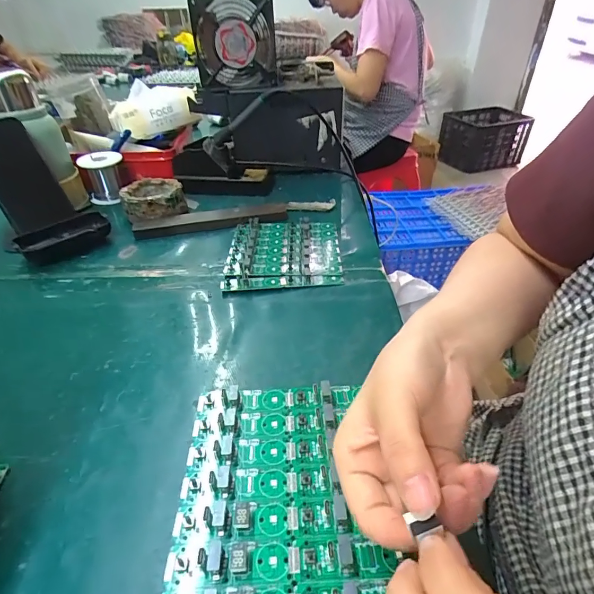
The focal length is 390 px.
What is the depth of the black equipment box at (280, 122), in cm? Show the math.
Edges: (232, 134), (341, 134)
True size ≈ 18.4 cm
Apparent size = 341 - 232 = 109 px
Distance = focal length * true size / apparent size = 390 * 18.4 / 109 = 65.8 cm
